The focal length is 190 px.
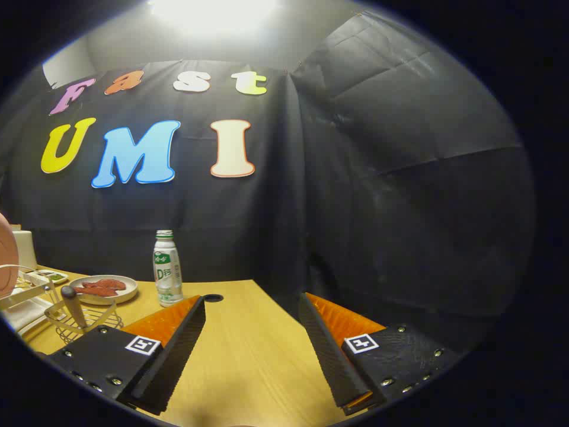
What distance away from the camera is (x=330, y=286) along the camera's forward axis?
60.6 cm

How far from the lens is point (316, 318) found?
0.101 m

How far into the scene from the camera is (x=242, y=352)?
0.175 m

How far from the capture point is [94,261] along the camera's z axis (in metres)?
0.391

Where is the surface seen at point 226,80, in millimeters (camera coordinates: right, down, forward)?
(-254, -780, 733)

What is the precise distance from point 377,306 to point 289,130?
2.668 feet

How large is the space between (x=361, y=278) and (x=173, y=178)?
0.702m

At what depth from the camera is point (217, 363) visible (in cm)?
14.5

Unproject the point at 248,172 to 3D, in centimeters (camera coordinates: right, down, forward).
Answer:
(-12.9, -17.6, 69.7)

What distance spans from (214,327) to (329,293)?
461mm

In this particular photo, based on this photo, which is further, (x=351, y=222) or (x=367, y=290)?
(x=351, y=222)

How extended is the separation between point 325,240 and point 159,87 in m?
1.069

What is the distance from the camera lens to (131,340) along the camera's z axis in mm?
48

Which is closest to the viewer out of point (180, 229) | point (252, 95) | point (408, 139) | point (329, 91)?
point (408, 139)

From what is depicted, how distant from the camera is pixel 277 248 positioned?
70.1cm

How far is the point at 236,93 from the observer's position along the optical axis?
73.9 centimetres

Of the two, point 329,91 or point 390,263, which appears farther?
point 329,91
